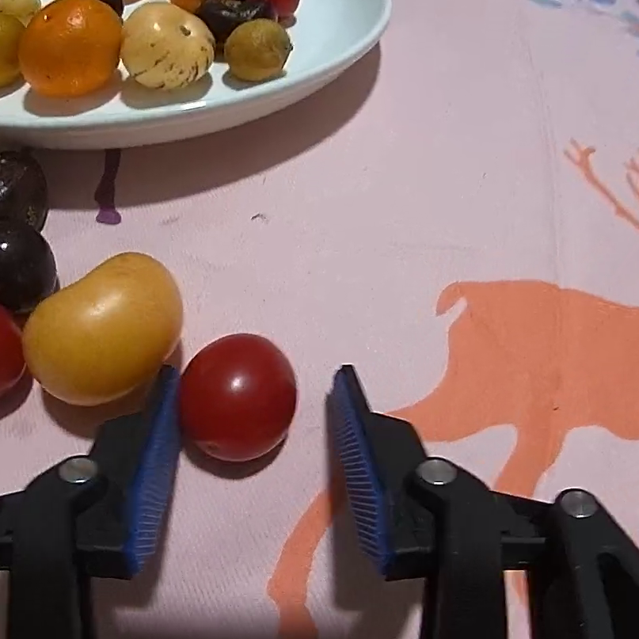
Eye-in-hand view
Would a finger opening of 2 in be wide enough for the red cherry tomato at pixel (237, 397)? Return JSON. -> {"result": true}
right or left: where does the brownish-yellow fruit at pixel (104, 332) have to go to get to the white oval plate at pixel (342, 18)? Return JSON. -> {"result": "right"}
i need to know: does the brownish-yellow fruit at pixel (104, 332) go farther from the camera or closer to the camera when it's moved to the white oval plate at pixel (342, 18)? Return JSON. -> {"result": "farther"}
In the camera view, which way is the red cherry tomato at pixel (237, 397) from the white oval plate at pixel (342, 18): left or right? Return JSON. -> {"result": "left"}
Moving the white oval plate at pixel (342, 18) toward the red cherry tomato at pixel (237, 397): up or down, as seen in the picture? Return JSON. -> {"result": "down"}
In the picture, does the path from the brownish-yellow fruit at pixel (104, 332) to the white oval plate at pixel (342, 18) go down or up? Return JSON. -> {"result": "up"}
